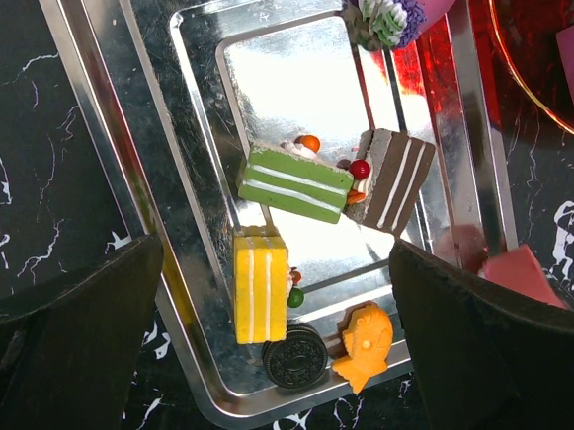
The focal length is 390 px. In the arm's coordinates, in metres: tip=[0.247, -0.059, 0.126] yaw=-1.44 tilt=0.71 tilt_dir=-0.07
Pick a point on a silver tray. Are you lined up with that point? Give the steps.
Silver tray: at (197, 57)
Going straight down, the gripper lands at: (252, 202)
Error right in the image: about -0.031 m
Error up in the image: about 0.087 m
Image right, in the arm's axes = (cos(yaw), sin(yaw)) = (cos(-1.44), sin(-1.44)) = (0.130, -0.991)
Image up, in the arm's axes = (-sin(yaw), cos(yaw)) = (0.991, 0.130)
Move = error right * image right + error up * image up = -0.031 * (0.130, -0.991) + 0.087 * (0.991, 0.130) = (0.082, 0.042) m
Target = tip + move = (0.247, -0.059) + (0.082, 0.042) = (0.329, -0.017) m
Length of the move = sqrt(0.082^2 + 0.042^2) = 0.092 m
Lined up (within 0.02 m)? 0.092 >= 0.02, so no
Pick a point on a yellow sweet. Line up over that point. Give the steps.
Yellow sweet: at (262, 269)
Going straight down, the gripper lands at: (252, 202)
Error right in the image: about 0.006 m
Error up in the image: about -0.042 m
Image right, in the arm's axes = (cos(yaw), sin(yaw)) = (cos(-1.44), sin(-1.44)) = (0.130, -0.991)
Image up, in the arm's axes = (-sin(yaw), cos(yaw)) = (0.991, 0.130)
Move = error right * image right + error up * image up = 0.006 * (0.130, -0.991) + (-0.042) * (0.991, 0.130) = (-0.041, -0.011) m
Target = tip + move = (0.247, -0.059) + (-0.041, -0.011) = (0.206, -0.070) m
Length of the move = sqrt((-0.041)^2 + (-0.011)^2) = 0.042 m
Lined up already (within 0.02 m)? 0.042 >= 0.02, so no
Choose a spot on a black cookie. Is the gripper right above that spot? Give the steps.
Black cookie: at (295, 361)
Going straight down, the gripper lands at: (252, 202)
Error right in the image: about 0.032 m
Error up in the image: about -0.120 m
Image right, in the arm's axes = (cos(yaw), sin(yaw)) = (cos(-1.44), sin(-1.44)) = (0.130, -0.991)
Image up, in the arm's axes = (-sin(yaw), cos(yaw)) = (0.991, 0.130)
Move = error right * image right + error up * image up = 0.032 * (0.130, -0.991) + (-0.120) * (0.991, 0.130) = (-0.115, -0.047) m
Target = tip + move = (0.247, -0.059) + (-0.115, -0.047) = (0.132, -0.106) m
Length of the move = sqrt((-0.115)^2 + (-0.047)^2) = 0.124 m
Lined up (within 0.02 m)? 0.124 >= 0.02, so no
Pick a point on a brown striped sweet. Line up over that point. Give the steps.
Brown striped sweet: at (398, 158)
Going straight down, the gripper lands at: (252, 202)
Error right in the image: about 0.092 m
Error up in the image: about 0.026 m
Image right, in the arm's axes = (cos(yaw), sin(yaw)) = (cos(-1.44), sin(-1.44)) = (0.130, -0.991)
Image up, in the arm's axes = (-sin(yaw), cos(yaw)) = (0.991, 0.130)
Move = error right * image right + error up * image up = 0.092 * (0.130, -0.991) + 0.026 * (0.991, 0.130) = (0.038, -0.088) m
Target = tip + move = (0.247, -0.059) + (0.038, -0.088) = (0.285, -0.147) m
Length of the move = sqrt(0.038^2 + (-0.088)^2) = 0.096 m
Lined up already (within 0.02 m)? 0.096 >= 0.02, so no
